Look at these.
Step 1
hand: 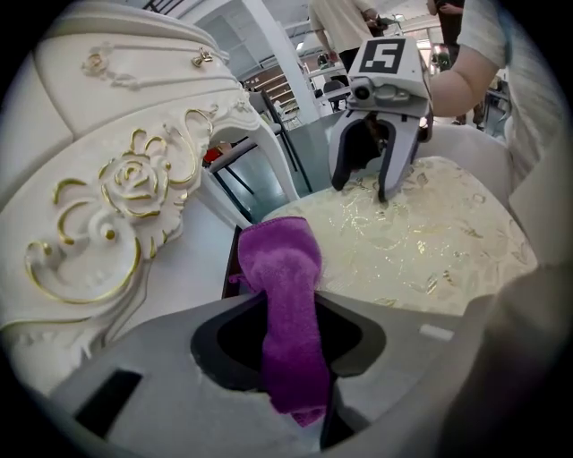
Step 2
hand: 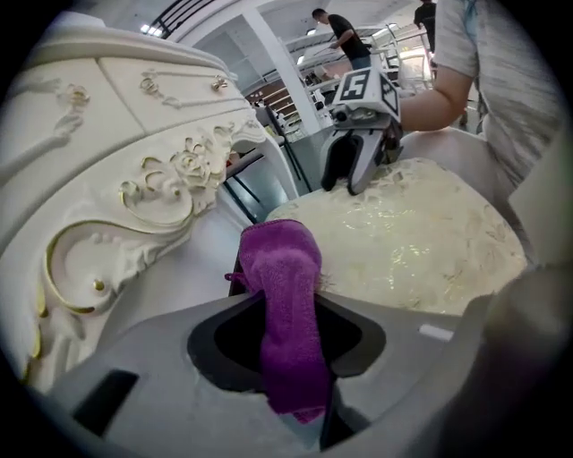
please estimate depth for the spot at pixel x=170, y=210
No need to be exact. 8 cm
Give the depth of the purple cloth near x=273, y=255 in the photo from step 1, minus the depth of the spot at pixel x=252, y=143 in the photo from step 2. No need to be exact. -17 cm
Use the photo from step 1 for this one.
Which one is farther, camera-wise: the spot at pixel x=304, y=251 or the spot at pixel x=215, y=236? The spot at pixel x=215, y=236
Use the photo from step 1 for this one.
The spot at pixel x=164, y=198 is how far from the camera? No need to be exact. 7 cm
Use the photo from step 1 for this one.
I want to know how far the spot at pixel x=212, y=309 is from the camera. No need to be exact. 7 cm
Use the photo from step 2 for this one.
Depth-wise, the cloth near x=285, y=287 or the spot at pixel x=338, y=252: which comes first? The cloth near x=285, y=287
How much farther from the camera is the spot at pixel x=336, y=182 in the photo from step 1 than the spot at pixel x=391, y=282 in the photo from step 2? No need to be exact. 6 cm
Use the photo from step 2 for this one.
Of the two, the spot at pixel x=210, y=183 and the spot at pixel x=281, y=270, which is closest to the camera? The spot at pixel x=281, y=270
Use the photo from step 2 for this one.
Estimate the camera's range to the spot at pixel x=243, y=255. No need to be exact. 11 cm
